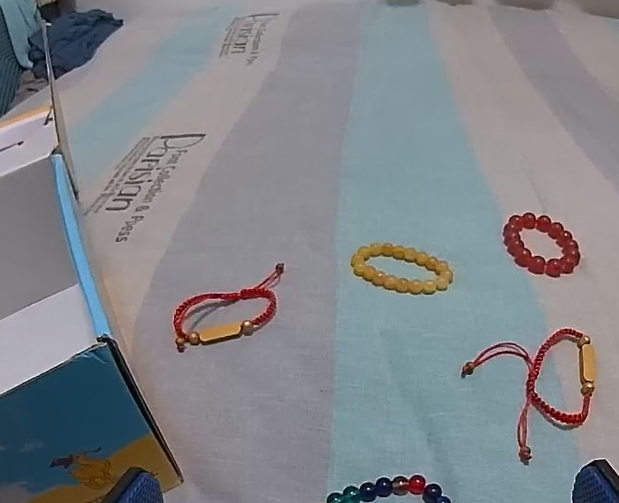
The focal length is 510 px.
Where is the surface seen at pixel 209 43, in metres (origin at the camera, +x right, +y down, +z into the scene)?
(-0.222, -0.453, 1.022)

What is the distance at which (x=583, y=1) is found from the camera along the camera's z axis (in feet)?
3.625

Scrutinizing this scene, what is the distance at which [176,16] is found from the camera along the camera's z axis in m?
1.169

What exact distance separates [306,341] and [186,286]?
0.117 meters

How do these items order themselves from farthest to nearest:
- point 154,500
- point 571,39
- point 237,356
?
point 571,39 → point 237,356 → point 154,500

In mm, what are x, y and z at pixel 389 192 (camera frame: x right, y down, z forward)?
(78, -59, 494)

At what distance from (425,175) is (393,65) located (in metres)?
0.403

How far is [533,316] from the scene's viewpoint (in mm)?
337

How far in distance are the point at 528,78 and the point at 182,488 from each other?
0.809 metres

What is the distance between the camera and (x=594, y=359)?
0.291 metres

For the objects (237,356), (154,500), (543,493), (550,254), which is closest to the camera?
(154,500)

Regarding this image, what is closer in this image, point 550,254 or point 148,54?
point 550,254

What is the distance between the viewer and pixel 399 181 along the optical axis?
510mm

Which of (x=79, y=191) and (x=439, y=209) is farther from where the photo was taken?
(x=79, y=191)

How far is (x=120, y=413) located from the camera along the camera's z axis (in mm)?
214

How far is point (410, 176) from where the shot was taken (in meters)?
0.519

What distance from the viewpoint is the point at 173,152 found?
62.7cm

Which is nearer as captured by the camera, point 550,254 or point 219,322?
point 219,322

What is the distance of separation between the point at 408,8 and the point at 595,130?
25.78 inches

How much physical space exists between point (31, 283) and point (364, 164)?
356mm

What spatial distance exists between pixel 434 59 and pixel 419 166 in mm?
423

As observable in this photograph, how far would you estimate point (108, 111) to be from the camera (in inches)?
31.92

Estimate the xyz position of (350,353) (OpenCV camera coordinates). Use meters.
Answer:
(0.027, 0.066, 0.328)
